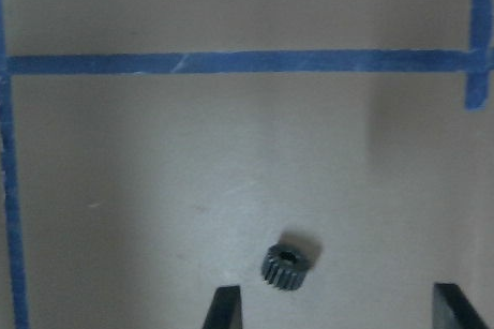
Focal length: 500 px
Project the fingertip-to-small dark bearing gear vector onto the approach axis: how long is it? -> 3.2 in
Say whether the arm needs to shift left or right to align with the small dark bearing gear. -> left
